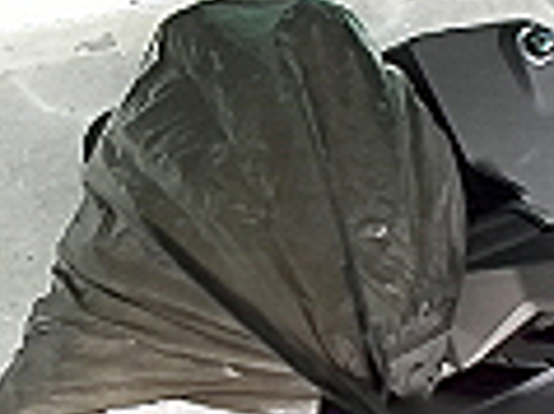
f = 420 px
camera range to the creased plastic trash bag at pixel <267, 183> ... 17 cm
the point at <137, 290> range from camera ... 17 cm
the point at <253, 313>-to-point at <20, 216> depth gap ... 53 cm
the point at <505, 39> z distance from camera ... 57 cm
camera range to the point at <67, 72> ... 73 cm
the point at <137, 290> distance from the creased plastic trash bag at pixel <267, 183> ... 7 cm
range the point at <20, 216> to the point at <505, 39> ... 77 cm
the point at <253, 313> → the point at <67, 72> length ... 73 cm
